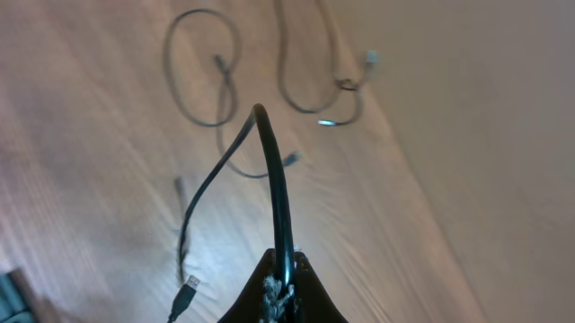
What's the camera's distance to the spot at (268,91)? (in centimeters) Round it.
60 cm.
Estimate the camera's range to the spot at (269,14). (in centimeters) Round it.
63 cm.
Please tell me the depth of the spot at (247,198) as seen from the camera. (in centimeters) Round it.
54 cm.
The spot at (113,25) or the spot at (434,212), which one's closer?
The spot at (113,25).
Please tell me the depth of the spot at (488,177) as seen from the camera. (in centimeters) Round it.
59 cm.
